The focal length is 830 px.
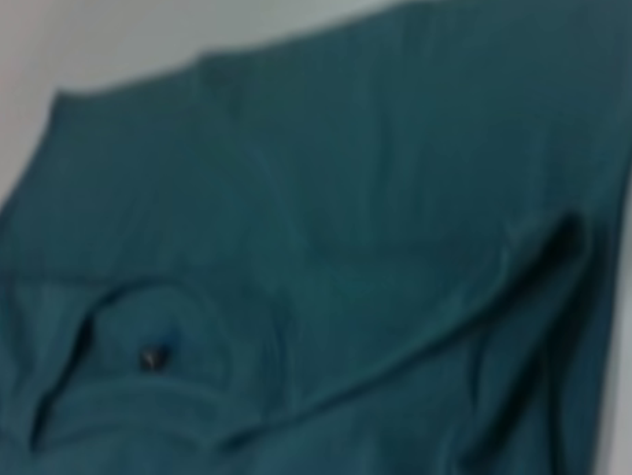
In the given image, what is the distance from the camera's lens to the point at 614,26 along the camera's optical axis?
0.429 metres

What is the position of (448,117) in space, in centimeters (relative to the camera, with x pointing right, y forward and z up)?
(7.5, 46.3, 6.8)

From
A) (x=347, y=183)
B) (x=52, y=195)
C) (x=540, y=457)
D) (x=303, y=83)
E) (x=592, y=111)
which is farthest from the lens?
(x=52, y=195)

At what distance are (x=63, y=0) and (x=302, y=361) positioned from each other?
26.44 inches

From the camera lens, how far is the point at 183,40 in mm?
713

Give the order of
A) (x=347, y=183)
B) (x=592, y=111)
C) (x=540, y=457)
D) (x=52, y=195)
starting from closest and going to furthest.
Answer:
(x=540, y=457)
(x=592, y=111)
(x=347, y=183)
(x=52, y=195)

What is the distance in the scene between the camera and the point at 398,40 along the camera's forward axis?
0.534 m

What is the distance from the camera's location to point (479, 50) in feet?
1.581

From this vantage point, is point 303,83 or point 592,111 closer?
point 592,111

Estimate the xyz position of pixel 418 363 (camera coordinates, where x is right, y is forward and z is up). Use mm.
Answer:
(45, 365, -55)

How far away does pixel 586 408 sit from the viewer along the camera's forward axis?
320 mm

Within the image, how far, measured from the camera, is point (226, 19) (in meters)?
0.690

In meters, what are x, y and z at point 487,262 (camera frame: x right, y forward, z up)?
(0.072, 0.346, -0.011)

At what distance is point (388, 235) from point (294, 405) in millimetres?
100

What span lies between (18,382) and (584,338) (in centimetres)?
37.1

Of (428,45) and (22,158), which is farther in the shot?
(22,158)

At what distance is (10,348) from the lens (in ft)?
1.892

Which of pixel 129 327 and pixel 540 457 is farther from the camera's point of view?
pixel 129 327

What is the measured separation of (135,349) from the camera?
1.642 ft

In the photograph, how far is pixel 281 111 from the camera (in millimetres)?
563

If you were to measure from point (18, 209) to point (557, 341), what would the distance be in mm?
501

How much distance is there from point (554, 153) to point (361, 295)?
119 millimetres

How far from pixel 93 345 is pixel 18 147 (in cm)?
31.9
